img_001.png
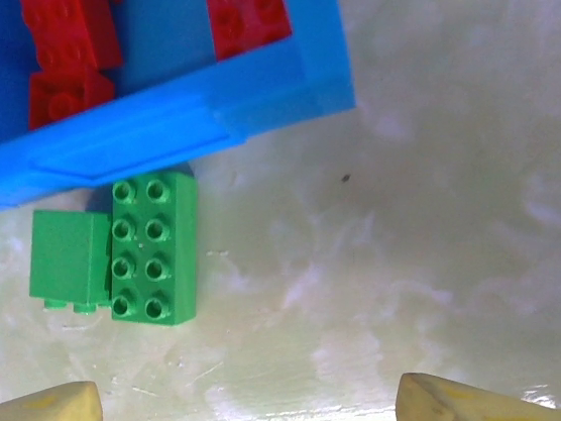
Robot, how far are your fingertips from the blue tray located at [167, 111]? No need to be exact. approximately 9 centimetres
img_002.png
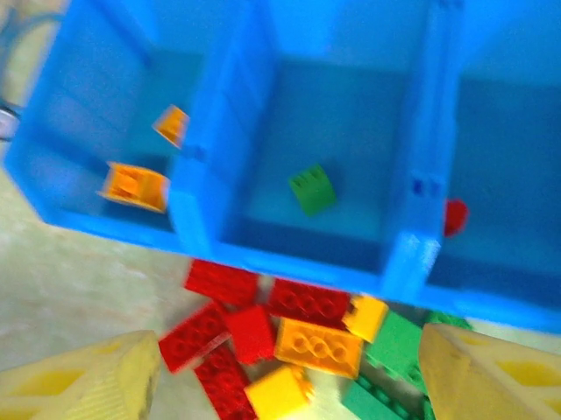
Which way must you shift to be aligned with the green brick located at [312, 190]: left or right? right
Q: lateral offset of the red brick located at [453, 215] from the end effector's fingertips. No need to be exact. 13 centimetres to the right
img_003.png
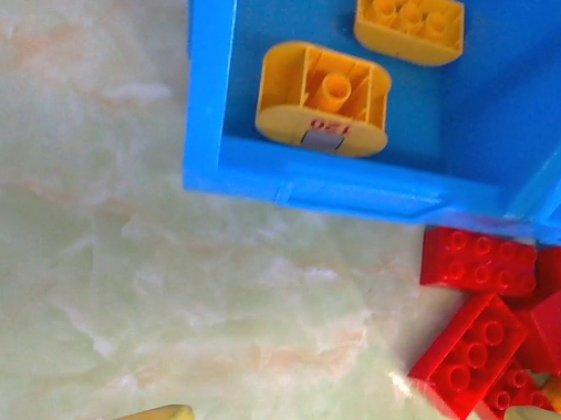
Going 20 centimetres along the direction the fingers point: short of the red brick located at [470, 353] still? no
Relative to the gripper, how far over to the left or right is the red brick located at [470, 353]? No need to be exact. 6 centimetres to the right
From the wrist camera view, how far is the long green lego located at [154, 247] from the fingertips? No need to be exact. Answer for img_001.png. approximately 9 centimetres
